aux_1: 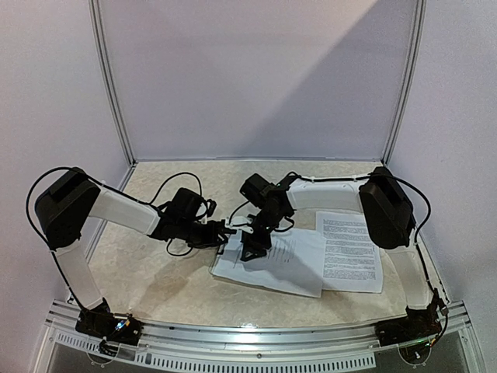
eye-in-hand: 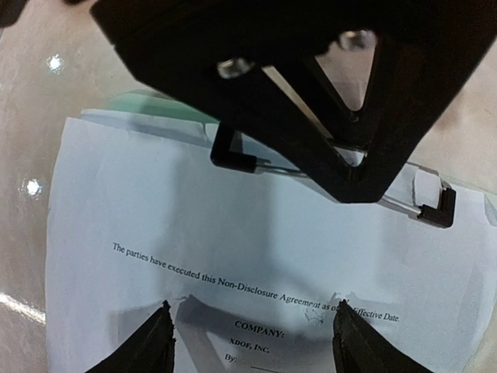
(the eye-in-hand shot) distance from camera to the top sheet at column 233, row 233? 10.4 centimetres
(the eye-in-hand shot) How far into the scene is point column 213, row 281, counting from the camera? 10.3 centimetres
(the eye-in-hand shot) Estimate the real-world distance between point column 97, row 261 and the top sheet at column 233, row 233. 6.9 centimetres
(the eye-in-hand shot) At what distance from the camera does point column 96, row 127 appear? 11.6 centimetres
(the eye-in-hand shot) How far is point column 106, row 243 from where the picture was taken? 11.0 centimetres
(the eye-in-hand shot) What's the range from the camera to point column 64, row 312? 11.0 centimetres
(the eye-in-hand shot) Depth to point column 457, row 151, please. 10.0 centimetres
